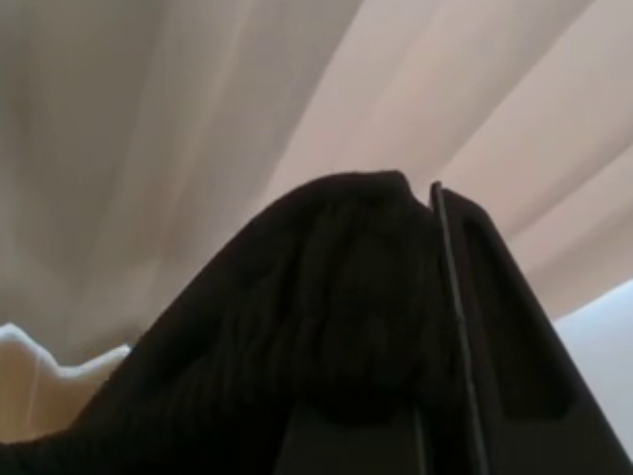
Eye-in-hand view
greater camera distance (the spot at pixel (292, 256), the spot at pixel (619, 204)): spot at pixel (619, 204)
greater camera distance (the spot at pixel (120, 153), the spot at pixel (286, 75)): spot at pixel (120, 153)
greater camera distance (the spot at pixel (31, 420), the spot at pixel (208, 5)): spot at pixel (31, 420)
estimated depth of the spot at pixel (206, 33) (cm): 61
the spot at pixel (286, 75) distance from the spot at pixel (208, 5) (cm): 10
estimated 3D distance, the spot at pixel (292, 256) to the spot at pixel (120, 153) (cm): 68
